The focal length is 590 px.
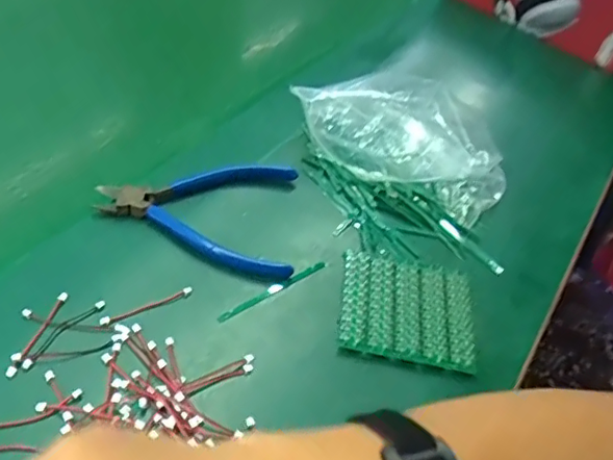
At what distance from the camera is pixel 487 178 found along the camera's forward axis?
506mm

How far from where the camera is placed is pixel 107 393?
1.065ft

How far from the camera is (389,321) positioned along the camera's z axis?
387mm

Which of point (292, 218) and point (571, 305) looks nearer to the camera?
point (292, 218)

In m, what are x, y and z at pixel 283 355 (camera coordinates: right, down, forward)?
(-0.014, 0.076, 0.362)

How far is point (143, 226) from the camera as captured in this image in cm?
41.5

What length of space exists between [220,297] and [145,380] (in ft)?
0.25

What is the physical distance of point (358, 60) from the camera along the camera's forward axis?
2.109 ft

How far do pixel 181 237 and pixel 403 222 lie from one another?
0.17 meters

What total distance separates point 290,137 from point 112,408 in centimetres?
27.3

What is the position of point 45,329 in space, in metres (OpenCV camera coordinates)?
(-0.153, 0.058, 0.347)

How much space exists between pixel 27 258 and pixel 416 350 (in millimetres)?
263

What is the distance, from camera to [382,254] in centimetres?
43.7

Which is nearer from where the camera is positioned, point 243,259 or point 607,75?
point 243,259

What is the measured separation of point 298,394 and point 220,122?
0.827ft

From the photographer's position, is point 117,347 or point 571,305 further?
point 571,305

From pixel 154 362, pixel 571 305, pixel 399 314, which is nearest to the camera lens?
pixel 154 362

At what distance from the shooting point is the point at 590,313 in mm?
989

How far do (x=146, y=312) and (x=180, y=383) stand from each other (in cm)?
5.3

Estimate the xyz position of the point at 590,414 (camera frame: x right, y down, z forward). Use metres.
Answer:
(0.150, 0.097, 0.313)

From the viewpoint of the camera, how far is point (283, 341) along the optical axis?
36.7 centimetres

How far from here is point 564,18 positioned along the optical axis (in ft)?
2.45

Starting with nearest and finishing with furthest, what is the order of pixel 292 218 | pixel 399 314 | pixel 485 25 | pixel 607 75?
pixel 399 314
pixel 292 218
pixel 607 75
pixel 485 25
